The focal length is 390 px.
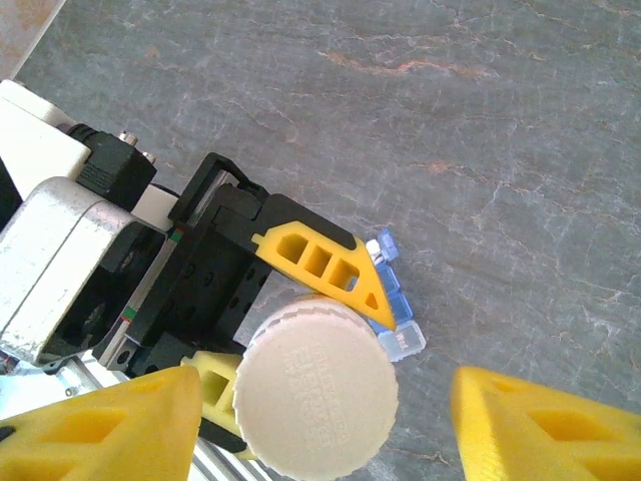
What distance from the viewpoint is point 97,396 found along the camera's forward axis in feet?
0.241

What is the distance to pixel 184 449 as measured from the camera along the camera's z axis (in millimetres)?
83

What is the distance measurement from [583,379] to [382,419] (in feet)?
1.121

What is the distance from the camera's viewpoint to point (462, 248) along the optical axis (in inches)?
14.97

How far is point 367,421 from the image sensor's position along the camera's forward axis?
9.4cm

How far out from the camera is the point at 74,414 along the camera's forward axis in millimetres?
69

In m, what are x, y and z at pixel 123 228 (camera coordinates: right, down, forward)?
(-0.049, -0.002, 0.095)

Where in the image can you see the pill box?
(399,312)

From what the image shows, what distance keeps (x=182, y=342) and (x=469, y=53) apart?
1.280 feet

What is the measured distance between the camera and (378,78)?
1.363 feet

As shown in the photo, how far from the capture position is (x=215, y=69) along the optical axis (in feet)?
1.527

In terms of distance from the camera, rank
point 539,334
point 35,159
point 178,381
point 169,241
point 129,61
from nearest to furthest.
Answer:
point 178,381 < point 35,159 < point 169,241 < point 539,334 < point 129,61

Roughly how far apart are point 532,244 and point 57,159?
0.374 m

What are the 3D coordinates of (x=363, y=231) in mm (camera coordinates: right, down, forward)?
(40, -5, 405)

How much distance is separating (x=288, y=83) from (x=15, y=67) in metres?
0.428

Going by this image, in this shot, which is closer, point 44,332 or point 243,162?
point 44,332

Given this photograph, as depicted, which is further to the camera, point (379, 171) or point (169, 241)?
point (379, 171)

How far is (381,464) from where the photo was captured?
1.249ft
